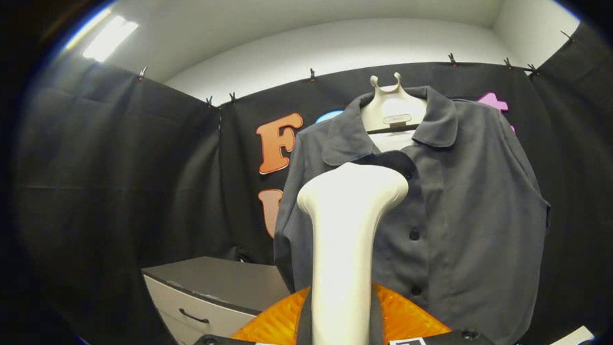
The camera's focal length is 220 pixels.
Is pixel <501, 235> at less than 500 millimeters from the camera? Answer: yes
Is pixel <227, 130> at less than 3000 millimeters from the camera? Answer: yes
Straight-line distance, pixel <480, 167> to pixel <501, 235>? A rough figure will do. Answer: About 121 millimeters, straight-line.
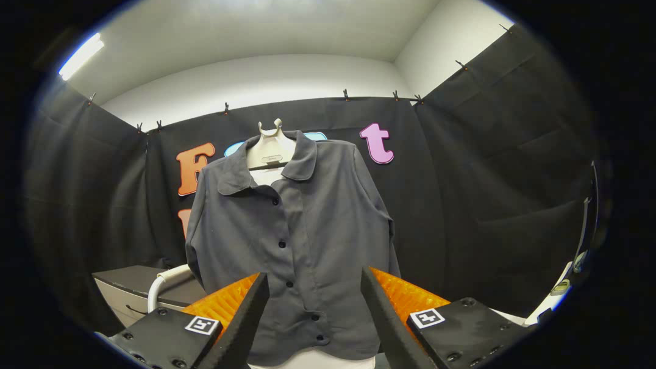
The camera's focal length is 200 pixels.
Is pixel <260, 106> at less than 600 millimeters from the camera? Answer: no
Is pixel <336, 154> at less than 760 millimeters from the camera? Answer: yes
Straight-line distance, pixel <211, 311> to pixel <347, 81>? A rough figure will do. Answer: About 2080 millimeters, straight-line.
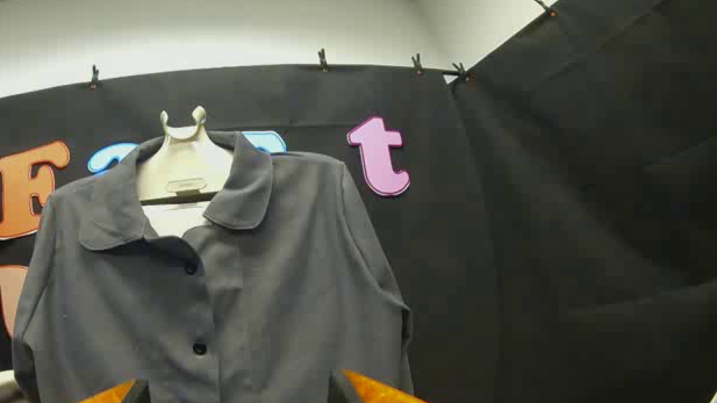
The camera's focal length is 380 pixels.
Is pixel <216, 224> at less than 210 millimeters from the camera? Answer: no
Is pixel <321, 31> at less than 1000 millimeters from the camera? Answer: no
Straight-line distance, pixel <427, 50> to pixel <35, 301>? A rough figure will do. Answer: About 2324 millimeters, straight-line.
